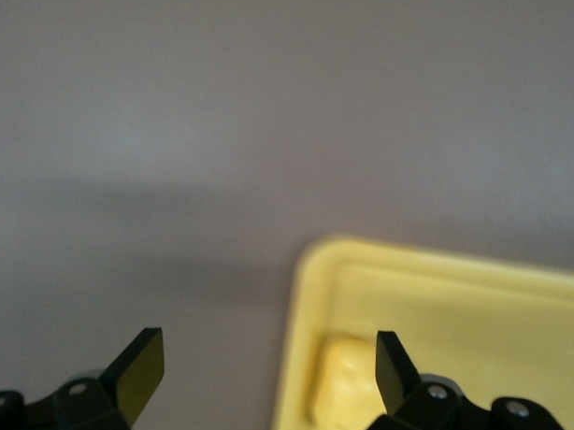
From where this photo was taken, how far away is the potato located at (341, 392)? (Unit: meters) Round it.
0.28 meters
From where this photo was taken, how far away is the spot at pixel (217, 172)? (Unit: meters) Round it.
0.33 meters
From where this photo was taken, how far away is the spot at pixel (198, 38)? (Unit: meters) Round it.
0.33 meters
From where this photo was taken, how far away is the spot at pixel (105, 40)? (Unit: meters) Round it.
0.34 meters
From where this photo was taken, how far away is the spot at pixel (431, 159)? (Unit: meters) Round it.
0.30 meters
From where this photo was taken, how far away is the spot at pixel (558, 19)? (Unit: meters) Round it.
0.28 meters
